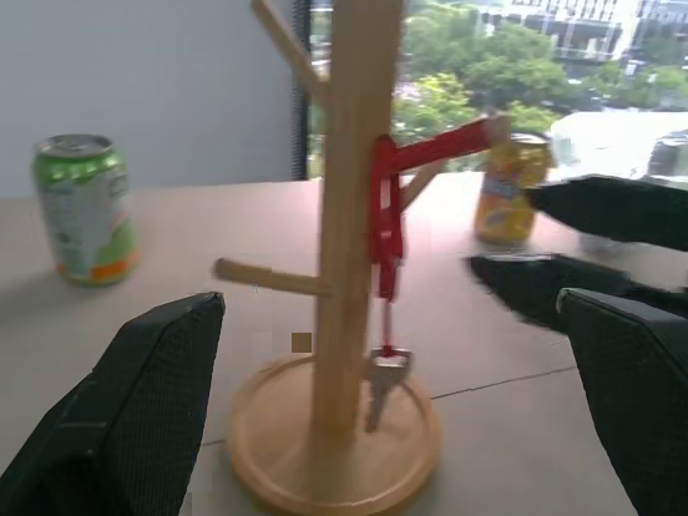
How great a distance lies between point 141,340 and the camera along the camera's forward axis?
0.073m

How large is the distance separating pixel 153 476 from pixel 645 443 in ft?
0.235

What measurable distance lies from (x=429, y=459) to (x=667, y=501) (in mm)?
222

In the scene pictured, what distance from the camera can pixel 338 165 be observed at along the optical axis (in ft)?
0.677

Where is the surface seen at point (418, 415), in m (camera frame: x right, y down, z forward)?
(0.046, 0.099, 0.302)

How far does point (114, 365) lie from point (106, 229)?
0.362 m

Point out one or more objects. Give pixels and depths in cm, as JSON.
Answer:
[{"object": "red keychain", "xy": [384, 217], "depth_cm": 20.8}]

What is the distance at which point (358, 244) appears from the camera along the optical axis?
0.734 feet

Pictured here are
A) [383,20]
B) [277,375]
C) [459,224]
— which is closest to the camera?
[383,20]

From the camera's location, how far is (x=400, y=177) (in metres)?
0.201

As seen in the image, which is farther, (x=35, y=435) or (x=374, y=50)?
(x=374, y=50)

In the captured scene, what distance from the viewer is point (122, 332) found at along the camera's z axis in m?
0.076

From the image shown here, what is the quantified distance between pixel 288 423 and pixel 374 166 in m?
0.168

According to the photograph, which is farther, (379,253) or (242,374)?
(242,374)

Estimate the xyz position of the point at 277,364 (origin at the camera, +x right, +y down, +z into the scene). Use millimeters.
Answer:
(-45, 72, 329)

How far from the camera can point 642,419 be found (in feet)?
0.234

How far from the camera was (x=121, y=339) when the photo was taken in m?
0.074

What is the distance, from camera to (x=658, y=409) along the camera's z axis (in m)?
0.068
